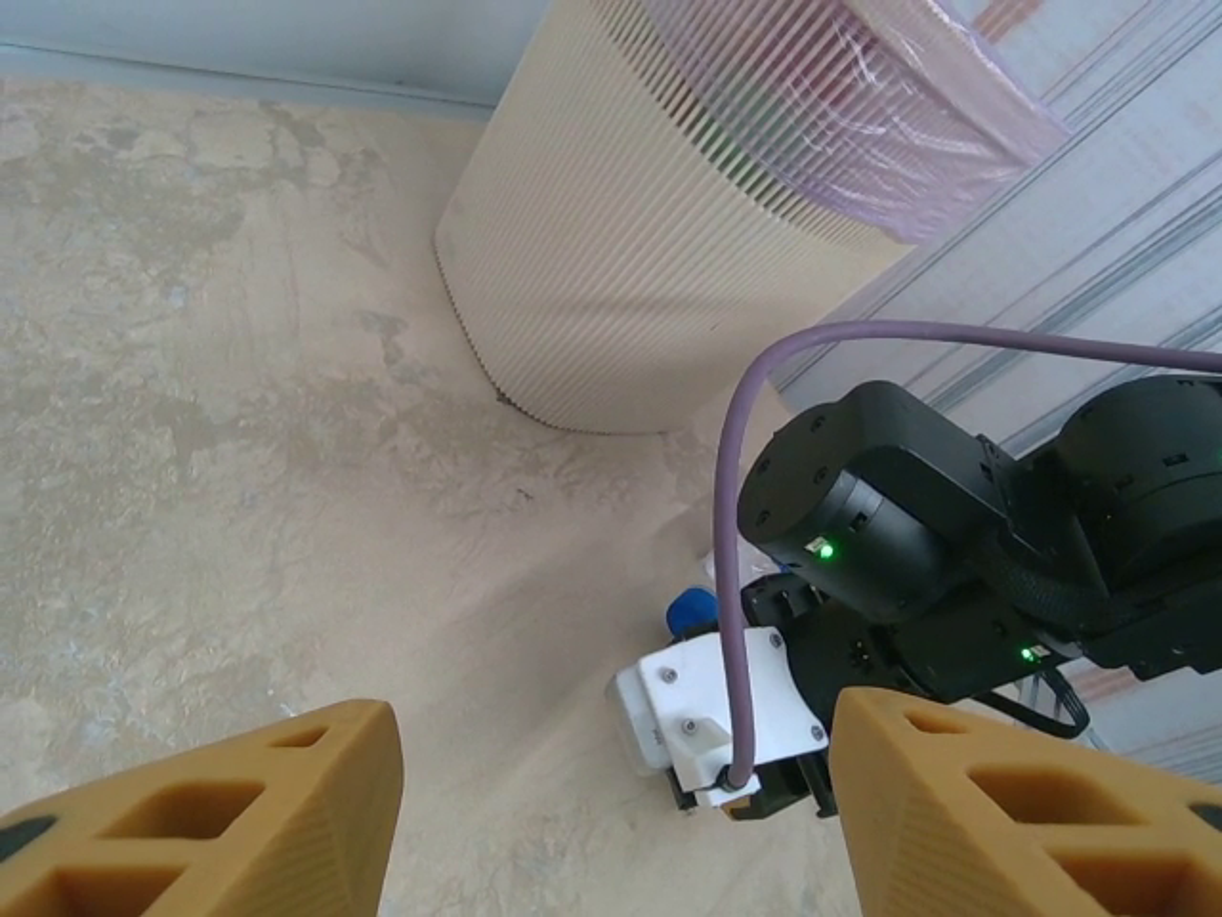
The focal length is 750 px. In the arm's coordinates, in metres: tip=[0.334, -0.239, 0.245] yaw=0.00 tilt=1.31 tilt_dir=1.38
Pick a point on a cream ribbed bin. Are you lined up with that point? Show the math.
Cream ribbed bin: pixel (625, 256)
Where the gripper would land if lowered vertically: below the image
Error right in the image ~ 0.070 m
Error up in the image ~ 0.312 m
Image right, in the arm's axes = (cos(yaw), sin(yaw)) = (cos(0.00), sin(0.00)) = (1.000, 0.000)
Image up, in the arm's axes = (-sin(yaw), cos(yaw)) = (0.000, 1.000)
Move = error right * image right + error up * image up = 0.070 * (1.000, 0.000) + 0.312 * (0.000, 1.000) = (0.070, 0.312) m
Goal = tip + move = (0.334, -0.239) + (0.070, 0.312) = (0.404, 0.073) m
Distance to move = sqrt(0.070**2 + 0.312**2) = 0.320 m
Lined up (within 0.02 m)? 0.320 >= 0.02, so no
